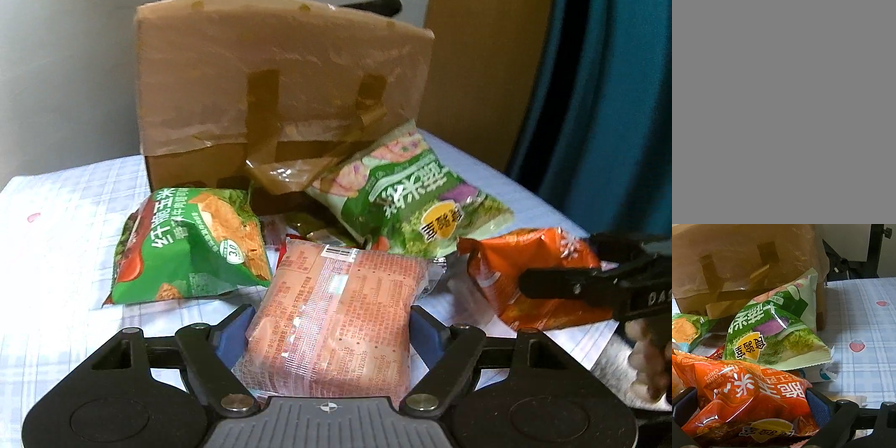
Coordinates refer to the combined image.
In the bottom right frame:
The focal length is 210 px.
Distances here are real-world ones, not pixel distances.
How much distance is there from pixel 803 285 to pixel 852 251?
1156 mm

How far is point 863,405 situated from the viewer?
0.692ft

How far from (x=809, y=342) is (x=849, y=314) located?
0.692ft

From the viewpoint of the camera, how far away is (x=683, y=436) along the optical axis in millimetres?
59

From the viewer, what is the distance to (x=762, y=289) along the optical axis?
31.4cm

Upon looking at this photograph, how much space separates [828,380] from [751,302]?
0.450 feet

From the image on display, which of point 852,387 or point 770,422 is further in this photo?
point 852,387

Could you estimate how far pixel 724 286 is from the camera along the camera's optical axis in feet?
1.095

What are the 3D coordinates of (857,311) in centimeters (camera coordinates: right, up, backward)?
(14.1, 4.7, -38.3)

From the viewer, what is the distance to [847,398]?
223mm

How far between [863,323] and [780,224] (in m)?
0.208

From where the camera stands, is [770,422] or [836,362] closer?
[770,422]

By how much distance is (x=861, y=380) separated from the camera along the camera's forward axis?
0.797ft

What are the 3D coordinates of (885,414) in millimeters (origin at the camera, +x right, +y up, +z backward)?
(45, -33, -79)

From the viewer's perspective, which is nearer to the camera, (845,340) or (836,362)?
(836,362)

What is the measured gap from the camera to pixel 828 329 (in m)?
0.348

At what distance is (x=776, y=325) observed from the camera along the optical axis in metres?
0.212
